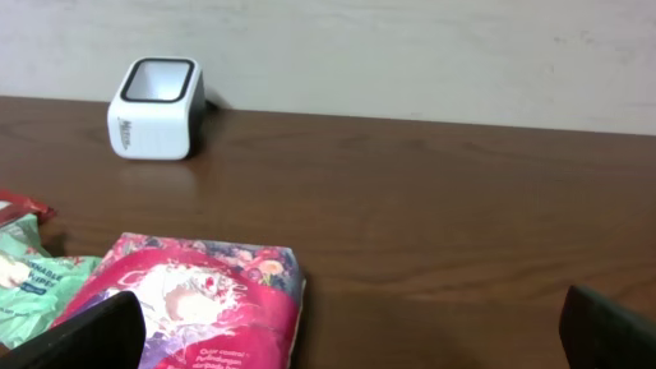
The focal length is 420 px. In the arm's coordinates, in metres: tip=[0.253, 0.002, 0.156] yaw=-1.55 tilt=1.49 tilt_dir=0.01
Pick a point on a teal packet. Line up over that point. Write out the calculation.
Teal packet: pixel (10, 286)
Where the gripper would land: below the picture
Offset right in the picture ≈ -0.205 m
Offset up in the picture ≈ 0.124 m
Picture right, in the arm's axes = (cos(yaw), sin(yaw)) = (cos(-1.55), sin(-1.55)) = (0.021, -1.000)
Picture up, in the arm's axes = (-sin(yaw), cos(yaw)) = (1.000, 0.021)
Move = offset right × picture right + offset up × picture up = -0.205 × (0.021, -1.000) + 0.124 × (1.000, 0.021) = (0.120, 0.208) m
New position = tip + move = (0.253, 0.002) + (0.120, 0.208) = (0.373, 0.210) m
Distance to move = √(0.120² + 0.208²) = 0.240 m
Lined up before the move (within 0.02 m)? 0.240 ≥ 0.02, so no
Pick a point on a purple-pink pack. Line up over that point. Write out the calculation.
Purple-pink pack: pixel (217, 289)
Where the gripper would land: below the picture
Offset right in the picture ≈ -0.069 m
Offset up in the picture ≈ 0.105 m
Picture right, in the arm's axes = (cos(yaw), sin(yaw)) = (cos(-1.55), sin(-1.55)) = (0.021, -1.000)
Picture up, in the arm's axes = (-sin(yaw), cos(yaw)) = (1.000, 0.021)
Move = offset right × picture right + offset up × picture up = -0.069 × (0.021, -1.000) + 0.105 × (1.000, 0.021) = (0.104, 0.071) m
New position = tip + move = (0.253, 0.002) + (0.104, 0.071) = (0.357, 0.073) m
Distance to move = √(0.104² + 0.071²) = 0.126 m
Lined up before the move (within 0.02 m)? 0.126 ≥ 0.02, so no
